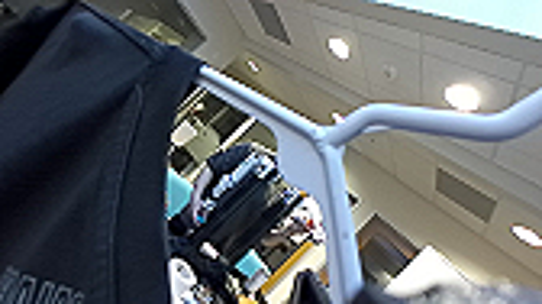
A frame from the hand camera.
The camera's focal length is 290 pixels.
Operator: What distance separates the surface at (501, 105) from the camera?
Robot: Depth: 76.2 inches.
